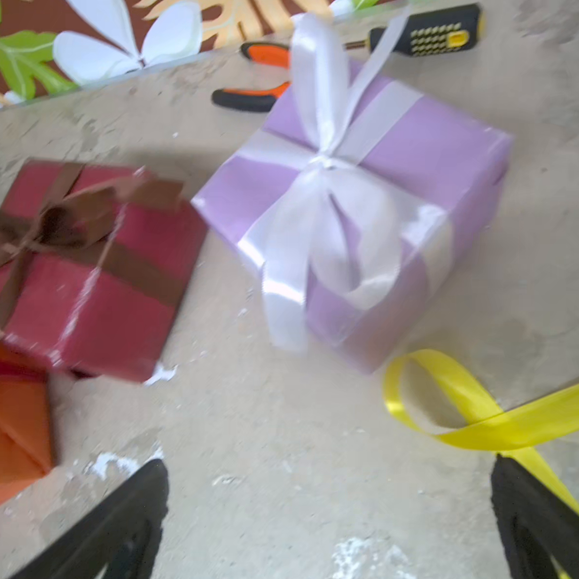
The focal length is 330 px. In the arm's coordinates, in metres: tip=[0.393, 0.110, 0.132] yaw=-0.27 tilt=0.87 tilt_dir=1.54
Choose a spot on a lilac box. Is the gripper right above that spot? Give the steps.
Lilac box: at (435, 151)
Spot straight below the gripper: (383, 452)
Error right in the picture ≈ 0.043 m
Error up in the picture ≈ 0.134 m
Picture right, in the arm's axes = (cos(yaw), sin(yaw)) = (cos(-0.27), sin(-0.27)) = (0.964, -0.267)
Picture up, in the arm's axes = (-sin(yaw), cos(yaw)) = (0.267, 0.964)
Move = error right × picture right + error up × picture up = 0.043 × (0.964, -0.267) + 0.134 × (0.267, 0.964) = (0.077, 0.118) m
Target = tip + move = (0.393, 0.110) + (0.077, 0.118) = (0.470, 0.228) m
Distance to move = √(0.077² + 0.118²) = 0.141 m
Lined up (within 0.02 m)? 0.141 ≥ 0.02, so no
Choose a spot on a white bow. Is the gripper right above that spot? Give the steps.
White bow: at (330, 166)
Spot straight below the gripper: (383, 452)
Error right in the picture ≈ -0.011 m
Error up in the picture ≈ 0.132 m
Picture right, in the arm's axes = (cos(yaw), sin(yaw)) = (cos(-0.27), sin(-0.27)) = (0.964, -0.267)
Picture up, in the arm's axes = (-sin(yaw), cos(yaw)) = (0.267, 0.964)
Move = error right × picture right + error up × picture up = -0.011 × (0.964, -0.267) + 0.132 × (0.267, 0.964) = (0.025, 0.130) m
Target = tip + move = (0.393, 0.110) + (0.025, 0.130) = (0.418, 0.240) m
Distance to move = √(0.025² + 0.130²) = 0.132 m
Lined up (within 0.02 m)? 0.132 ≥ 0.02, so no
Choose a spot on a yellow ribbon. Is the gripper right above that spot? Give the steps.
Yellow ribbon: at (572, 399)
Spot straight below the gripper: (383, 452)
Error right in the picture ≈ 0.107 m
Error up in the picture ≈ 0.029 m
Picture right, in the arm's axes = (cos(yaw), sin(yaw)) = (cos(-0.27), sin(-0.27)) = (0.964, -0.267)
Picture up, in the arm's axes = (-sin(yaw), cos(yaw)) = (0.267, 0.964)
Move = error right × picture right + error up × picture up = 0.107 × (0.964, -0.267) + 0.029 × (0.267, 0.964) = (0.111, -0.001) m
Target = tip + move = (0.393, 0.110) + (0.111, -0.001) = (0.504, 0.109) m
Distance to move = √(0.111² + (-0.001)²) = 0.111 m
Lined up (within 0.02 m)? 0.111 ≥ 0.02, so no
